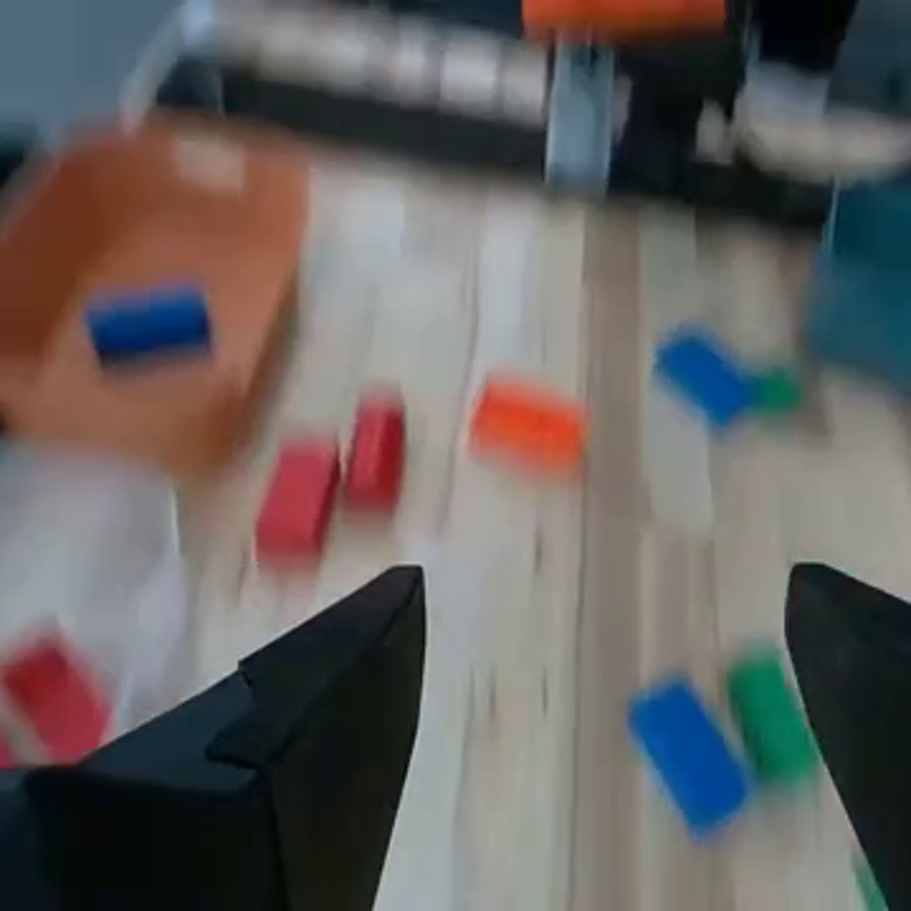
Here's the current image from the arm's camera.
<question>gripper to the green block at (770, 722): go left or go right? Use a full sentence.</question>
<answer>Measured against the claw, the green block at (770, 722) lies right.</answer>
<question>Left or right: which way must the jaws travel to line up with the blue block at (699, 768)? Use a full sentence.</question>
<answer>In the photo, the blue block at (699, 768) is found to the right of the gripper.</answer>
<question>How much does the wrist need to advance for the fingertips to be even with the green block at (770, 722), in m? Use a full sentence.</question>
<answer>Along the tool axis, the green block at (770, 722) sits beyond the tool tip by 0.230 metres.</answer>
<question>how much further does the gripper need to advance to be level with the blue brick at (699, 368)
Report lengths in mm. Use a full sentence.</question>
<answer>Looking down the gripper's axis, the fingertips are behind the blue brick at (699, 368) by 431 millimetres.</answer>
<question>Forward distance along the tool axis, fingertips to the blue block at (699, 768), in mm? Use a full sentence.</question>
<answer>The approach depth from the fingertips to the blue block at (699, 768) is about 214 millimetres.</answer>
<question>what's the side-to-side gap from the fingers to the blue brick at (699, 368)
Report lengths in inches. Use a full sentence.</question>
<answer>Measured sideways from the fingers, the position of the blue brick at (699, 368) is 3.9 inches to the right.</answer>
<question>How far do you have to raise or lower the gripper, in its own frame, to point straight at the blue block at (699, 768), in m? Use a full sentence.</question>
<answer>The up/down offset of the blue block at (699, 768) from the tool axis, in the gripper's frame, is 0.209 metres down.</answer>
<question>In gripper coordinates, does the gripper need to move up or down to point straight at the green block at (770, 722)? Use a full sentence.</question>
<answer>To aim directly at the green block at (770, 722), the end effector must shift, in its own frame, down.</answer>
